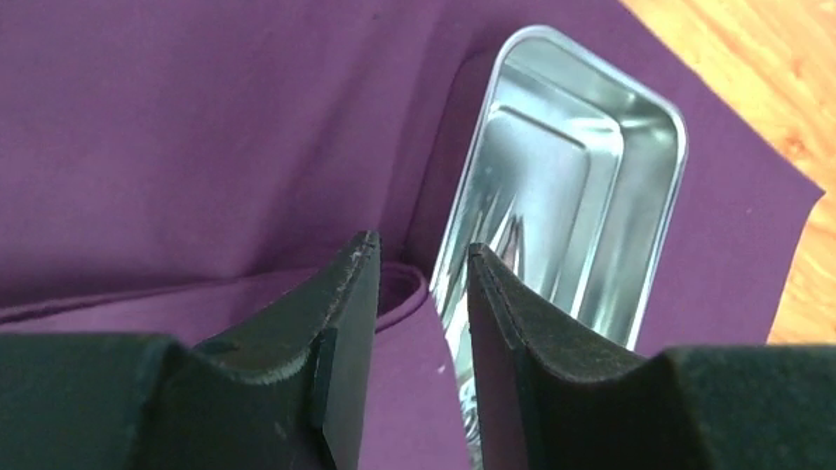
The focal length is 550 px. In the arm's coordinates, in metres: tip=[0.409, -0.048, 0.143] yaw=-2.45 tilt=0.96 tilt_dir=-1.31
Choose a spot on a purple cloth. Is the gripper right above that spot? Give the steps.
Purple cloth: pixel (223, 32)
Where the gripper would land: (286, 211)
Error right in the picture ~ -0.030 m
Error up in the picture ~ 0.080 m
Picture right, in the arm's axes = (cos(yaw), sin(yaw)) = (cos(-2.45), sin(-2.45)) = (-0.770, -0.638)
Picture up, in the arm's axes = (-sin(yaw), cos(yaw)) = (0.638, -0.770)
Move = error right * picture right + error up * picture up = -0.030 * (-0.770, -0.638) + 0.080 * (0.638, -0.770) = (0.074, -0.042) m
New position = tip + move = (0.409, -0.048) + (0.074, -0.042) = (0.483, -0.090) m
Length of the move = sqrt(0.074**2 + (-0.042)**2) = 0.085 m
Lined up (within 0.02 m)? 0.085 >= 0.02, so no
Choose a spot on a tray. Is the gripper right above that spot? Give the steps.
Tray: pixel (570, 183)
Where the gripper would land: (286, 211)
Error right in the picture ~ 0.185 m
Error up in the picture ~ 0.013 m
Picture right, in the arm's axes = (cos(yaw), sin(yaw)) = (cos(-2.45), sin(-2.45)) = (-0.770, -0.638)
Picture up, in the arm's axes = (-sin(yaw), cos(yaw)) = (0.638, -0.770)
Move = error right * picture right + error up * picture up = 0.185 * (-0.770, -0.638) + 0.013 * (0.638, -0.770) = (-0.134, -0.128) m
New position = tip + move = (0.409, -0.048) + (-0.134, -0.128) = (0.275, -0.176) m
Length of the move = sqrt((-0.134)**2 + (-0.128)**2) = 0.185 m
Lined up (within 0.02 m)? 0.185 >= 0.02, so no
